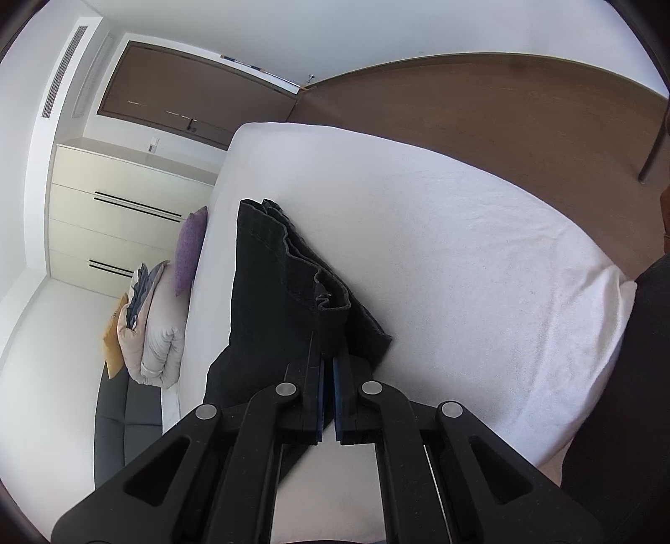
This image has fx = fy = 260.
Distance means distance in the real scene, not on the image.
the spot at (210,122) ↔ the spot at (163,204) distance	112 cm
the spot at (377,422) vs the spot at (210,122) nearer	The spot at (377,422)
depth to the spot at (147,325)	110 cm
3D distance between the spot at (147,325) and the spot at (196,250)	51 cm
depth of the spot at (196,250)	113 cm
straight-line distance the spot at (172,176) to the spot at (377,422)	288 cm
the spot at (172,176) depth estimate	220 cm
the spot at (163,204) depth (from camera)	231 cm
